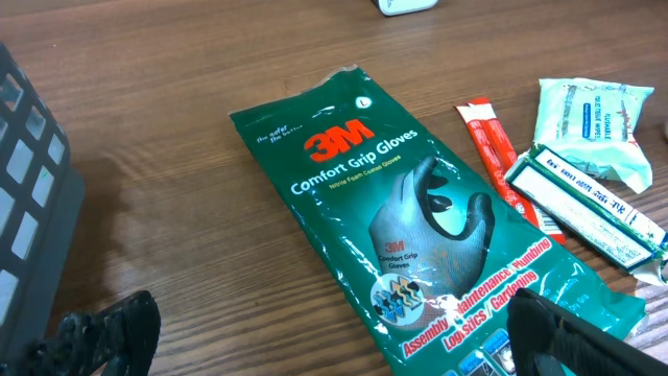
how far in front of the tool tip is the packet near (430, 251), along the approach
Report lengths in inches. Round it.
4
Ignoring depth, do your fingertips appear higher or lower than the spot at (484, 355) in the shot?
higher
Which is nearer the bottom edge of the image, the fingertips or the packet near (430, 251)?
the fingertips
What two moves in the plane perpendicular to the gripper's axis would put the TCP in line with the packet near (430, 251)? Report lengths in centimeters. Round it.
right: 6; down: 6
